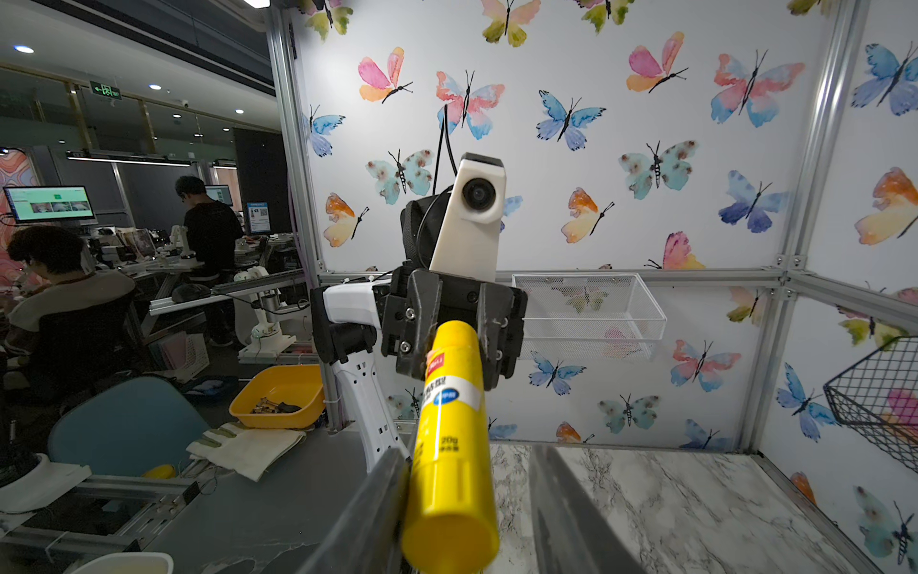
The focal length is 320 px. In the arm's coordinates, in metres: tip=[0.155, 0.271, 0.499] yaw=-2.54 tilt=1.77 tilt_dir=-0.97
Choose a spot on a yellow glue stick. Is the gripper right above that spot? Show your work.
Yellow glue stick: at (451, 541)
Where the gripper would land: (463, 468)
Offset right in the picture ≈ -0.003 m
Offset up in the picture ≈ -0.020 m
Picture right, in the arm's axes = (cos(yaw), sin(yaw)) = (cos(-2.54), sin(-2.54)) = (-0.824, -0.566)
Picture up, in the arm's axes = (-sin(yaw), cos(yaw)) = (0.566, -0.824)
Move = offset right * picture right + offset up * picture up = -0.003 * (-0.824, -0.566) + (-0.020) * (0.566, -0.824) = (-0.009, 0.018) m
New position = tip + move = (0.155, 0.271) + (-0.009, 0.018) = (0.146, 0.289) m
Distance to move = sqrt((-0.009)^2 + 0.018^2) = 0.02012 m
Lined up (within 0.02 m)? 0.02012 >= 0.02, so no
